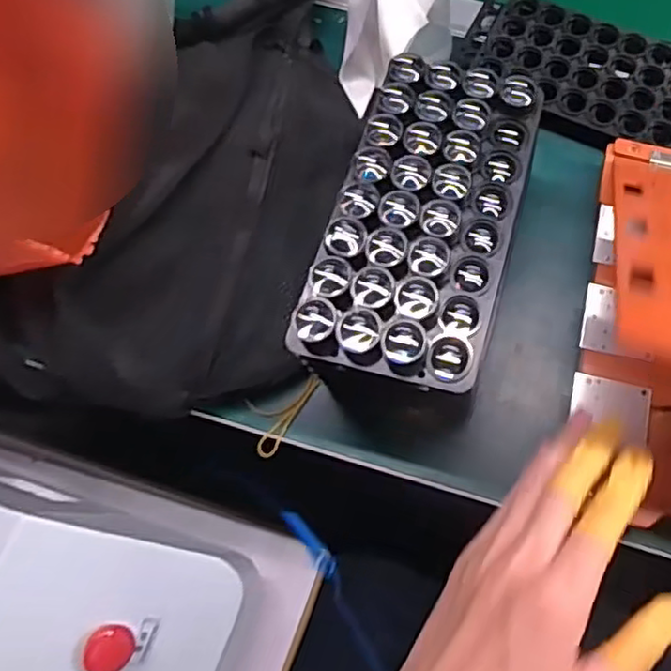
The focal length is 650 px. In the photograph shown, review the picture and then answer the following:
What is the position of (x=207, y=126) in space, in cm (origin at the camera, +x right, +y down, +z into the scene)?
(-8.8, -15.5, 48.8)

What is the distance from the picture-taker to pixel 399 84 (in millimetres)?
373

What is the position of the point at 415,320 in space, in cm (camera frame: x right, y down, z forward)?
(4.3, -0.9, 33.6)

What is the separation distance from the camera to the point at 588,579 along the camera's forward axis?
289 millimetres

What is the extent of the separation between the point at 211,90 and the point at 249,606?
0.409 meters

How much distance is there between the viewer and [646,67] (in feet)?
1.450

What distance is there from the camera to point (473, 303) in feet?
1.132

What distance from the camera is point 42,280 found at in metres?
0.458

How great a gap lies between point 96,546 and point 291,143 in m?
0.304

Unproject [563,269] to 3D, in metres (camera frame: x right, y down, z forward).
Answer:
(0.164, -0.047, 0.443)

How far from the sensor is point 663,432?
0.371 metres

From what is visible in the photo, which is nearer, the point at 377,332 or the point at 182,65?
the point at 377,332

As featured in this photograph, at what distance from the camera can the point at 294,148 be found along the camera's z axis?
0.493 meters

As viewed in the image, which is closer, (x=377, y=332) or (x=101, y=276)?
(x=377, y=332)

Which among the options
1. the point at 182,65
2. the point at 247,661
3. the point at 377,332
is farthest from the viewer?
the point at 247,661

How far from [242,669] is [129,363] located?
11.54 inches

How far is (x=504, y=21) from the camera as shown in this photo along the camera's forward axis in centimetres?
48.3

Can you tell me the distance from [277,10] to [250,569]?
1.477 feet

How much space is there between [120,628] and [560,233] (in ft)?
1.301

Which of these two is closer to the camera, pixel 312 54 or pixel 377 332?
pixel 377 332

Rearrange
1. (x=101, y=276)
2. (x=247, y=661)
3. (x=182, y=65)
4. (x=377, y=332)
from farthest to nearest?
(x=247, y=661)
(x=182, y=65)
(x=101, y=276)
(x=377, y=332)

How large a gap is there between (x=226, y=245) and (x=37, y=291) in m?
0.114

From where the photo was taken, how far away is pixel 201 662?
552mm
